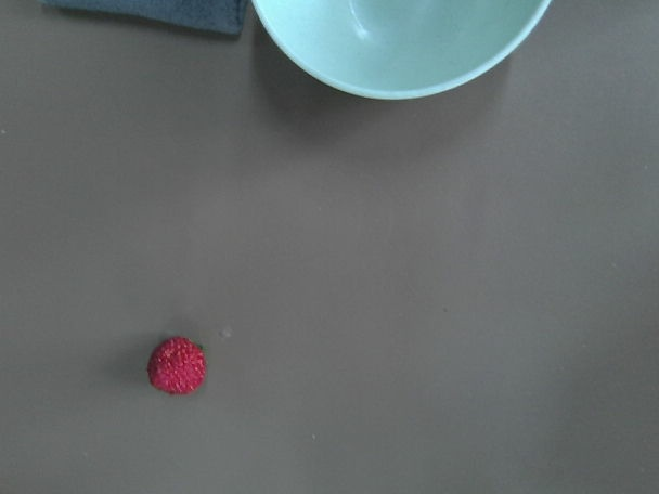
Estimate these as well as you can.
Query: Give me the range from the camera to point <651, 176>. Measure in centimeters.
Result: approx. 24.8 centimeters
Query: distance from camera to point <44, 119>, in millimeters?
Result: approx. 296 millimeters
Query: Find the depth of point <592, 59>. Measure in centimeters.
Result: approx. 24.7 centimeters
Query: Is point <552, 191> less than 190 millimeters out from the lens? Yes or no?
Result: no
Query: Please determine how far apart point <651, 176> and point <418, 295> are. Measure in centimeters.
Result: approx. 13.0 centimeters
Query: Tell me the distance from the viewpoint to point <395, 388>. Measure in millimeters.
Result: approx. 278 millimeters
